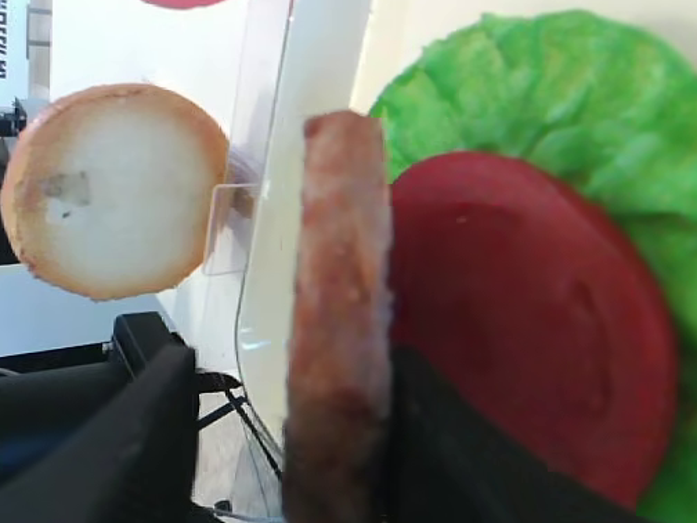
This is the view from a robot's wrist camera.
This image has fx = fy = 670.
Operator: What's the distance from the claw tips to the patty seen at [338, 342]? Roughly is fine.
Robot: approx 2 centimetres
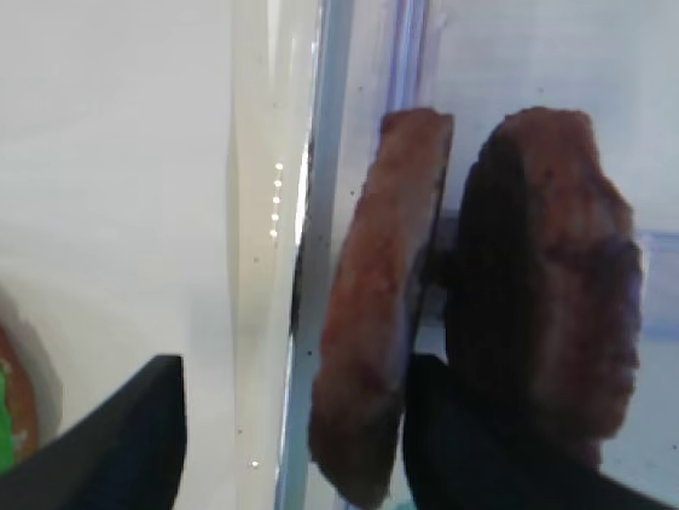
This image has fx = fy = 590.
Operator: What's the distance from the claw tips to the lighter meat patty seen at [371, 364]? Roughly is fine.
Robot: approx 3 centimetres
